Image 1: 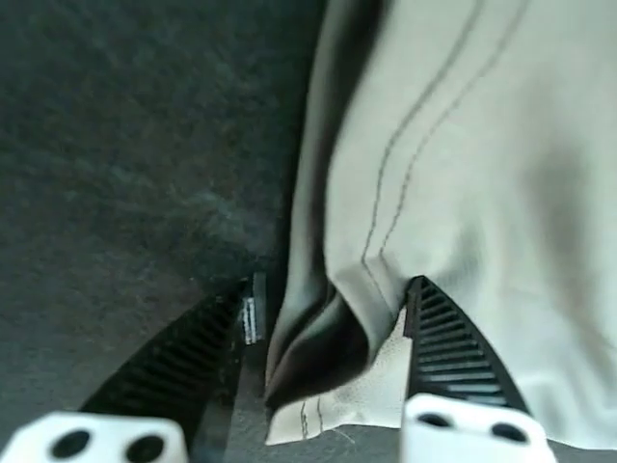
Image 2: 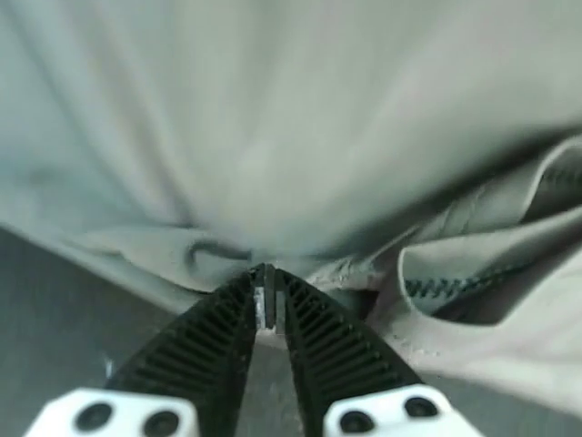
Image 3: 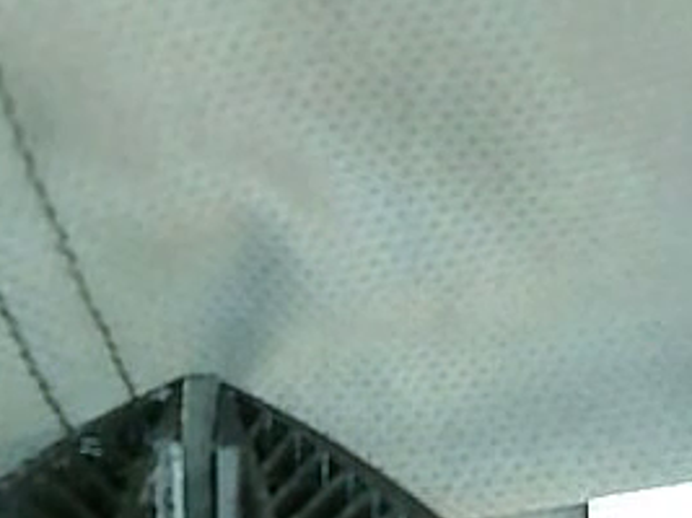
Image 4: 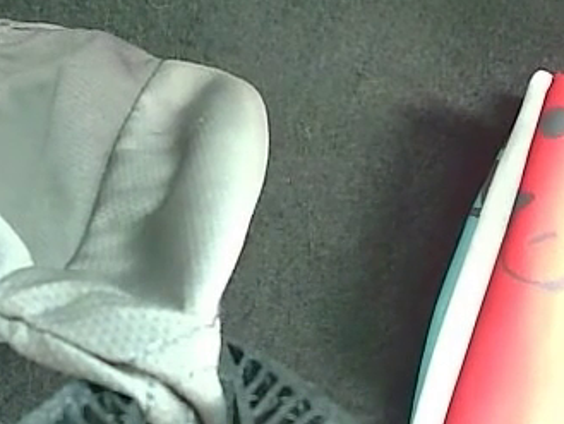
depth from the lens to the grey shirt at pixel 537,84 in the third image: 15.3 centimeters
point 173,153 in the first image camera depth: 11.0 centimeters
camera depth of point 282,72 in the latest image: 26.8 centimeters
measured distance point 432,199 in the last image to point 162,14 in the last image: 11.4 centimeters
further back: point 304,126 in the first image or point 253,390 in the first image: point 253,390 in the first image
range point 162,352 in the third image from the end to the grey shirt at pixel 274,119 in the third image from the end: 7.2 centimeters
